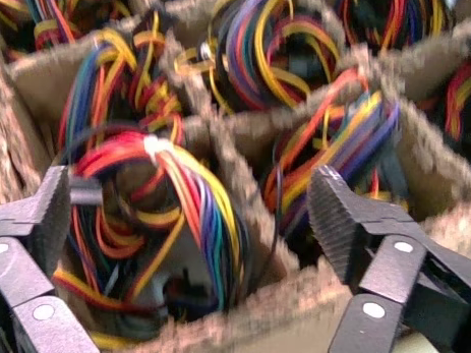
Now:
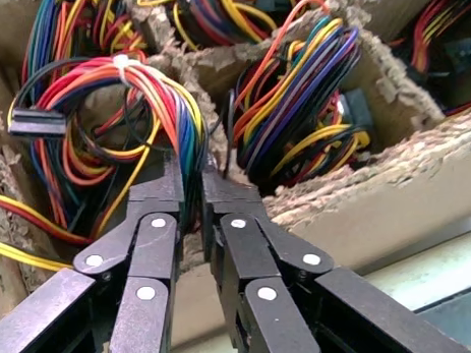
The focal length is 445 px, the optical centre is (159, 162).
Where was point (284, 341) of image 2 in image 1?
on the gripper
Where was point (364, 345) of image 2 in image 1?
on the gripper
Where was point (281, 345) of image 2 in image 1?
on the gripper
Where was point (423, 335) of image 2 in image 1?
on the gripper
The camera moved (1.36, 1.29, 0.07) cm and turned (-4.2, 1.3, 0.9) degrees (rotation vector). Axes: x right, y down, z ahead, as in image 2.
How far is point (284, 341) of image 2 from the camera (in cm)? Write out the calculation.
In image 1: it moves with the camera, so can't triangulate
Depth by eye ≈ 7.6 cm
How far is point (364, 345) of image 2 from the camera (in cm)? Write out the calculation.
In image 1: it moves with the camera, so can't triangulate
Depth by eye ≈ 8.5 cm
